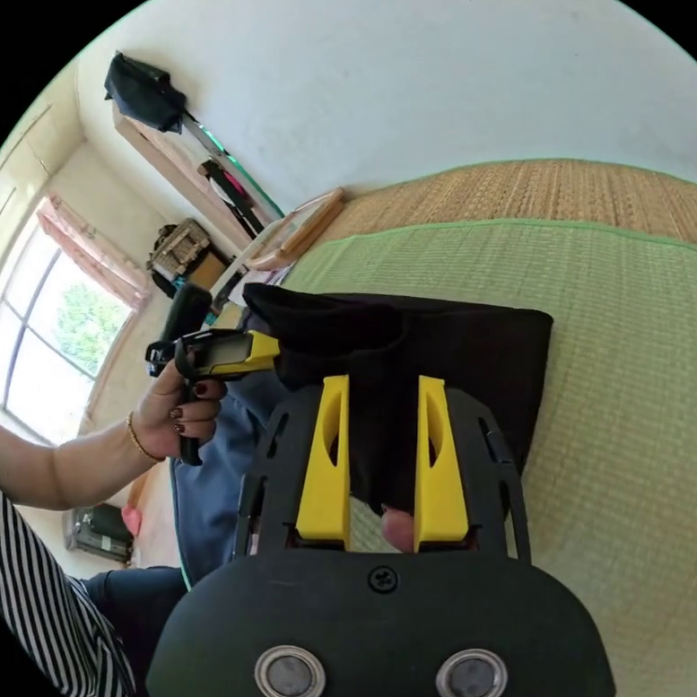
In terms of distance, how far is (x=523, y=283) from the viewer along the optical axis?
0.853ft

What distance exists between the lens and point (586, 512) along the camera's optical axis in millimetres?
102

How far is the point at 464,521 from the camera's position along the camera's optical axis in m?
0.05

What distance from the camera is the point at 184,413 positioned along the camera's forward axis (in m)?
0.21

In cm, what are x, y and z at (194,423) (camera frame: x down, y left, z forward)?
(6.7, 15.3, 21.4)

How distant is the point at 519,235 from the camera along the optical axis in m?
0.31

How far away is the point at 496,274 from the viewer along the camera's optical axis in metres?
0.29

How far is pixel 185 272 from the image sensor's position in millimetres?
2182

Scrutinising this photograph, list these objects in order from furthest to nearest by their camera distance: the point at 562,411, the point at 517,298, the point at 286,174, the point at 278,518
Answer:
the point at 286,174 > the point at 517,298 > the point at 562,411 > the point at 278,518

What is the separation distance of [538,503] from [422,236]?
18.29 inches

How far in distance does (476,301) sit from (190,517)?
566 mm

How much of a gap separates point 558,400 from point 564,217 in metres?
0.32

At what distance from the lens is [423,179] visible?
0.65m

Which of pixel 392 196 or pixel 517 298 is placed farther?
pixel 392 196

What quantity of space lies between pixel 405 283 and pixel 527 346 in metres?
0.23

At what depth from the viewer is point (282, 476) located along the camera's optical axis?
0.229ft

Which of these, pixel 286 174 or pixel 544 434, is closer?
pixel 544 434

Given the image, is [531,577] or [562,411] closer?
[531,577]

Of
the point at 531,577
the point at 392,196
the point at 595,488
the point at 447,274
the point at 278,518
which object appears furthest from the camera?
the point at 392,196

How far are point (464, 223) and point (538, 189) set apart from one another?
179mm

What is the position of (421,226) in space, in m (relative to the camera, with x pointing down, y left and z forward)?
(-0.254, -0.141, 0.473)

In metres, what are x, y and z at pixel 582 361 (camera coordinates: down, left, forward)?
(0.003, -0.218, 0.169)

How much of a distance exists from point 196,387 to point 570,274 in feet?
1.41
